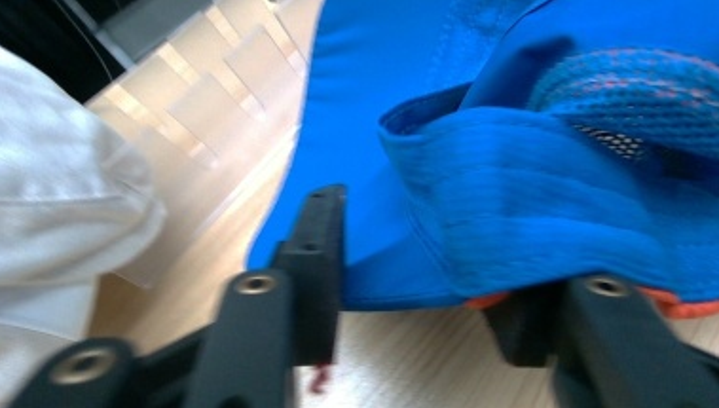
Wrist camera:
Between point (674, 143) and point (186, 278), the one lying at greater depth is point (186, 278).
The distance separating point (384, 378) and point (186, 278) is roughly 12.2 centimetres.
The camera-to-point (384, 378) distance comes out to 15.8 centimetres.
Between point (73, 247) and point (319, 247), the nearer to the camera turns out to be point (319, 247).
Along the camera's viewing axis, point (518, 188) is 7.7 centimetres out.
